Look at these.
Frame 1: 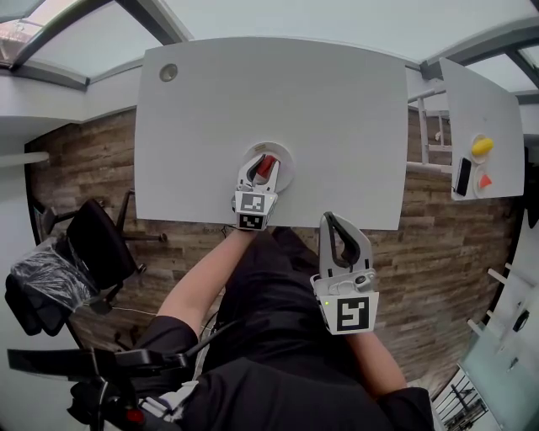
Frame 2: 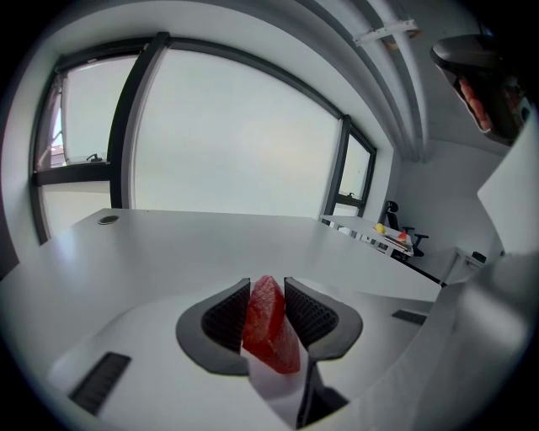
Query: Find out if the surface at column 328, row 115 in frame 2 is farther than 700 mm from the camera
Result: yes
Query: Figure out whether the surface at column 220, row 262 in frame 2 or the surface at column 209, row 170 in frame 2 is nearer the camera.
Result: the surface at column 220, row 262 in frame 2
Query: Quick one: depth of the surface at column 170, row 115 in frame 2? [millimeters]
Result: 475 mm
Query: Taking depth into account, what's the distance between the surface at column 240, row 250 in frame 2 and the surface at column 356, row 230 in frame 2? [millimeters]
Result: 683 mm
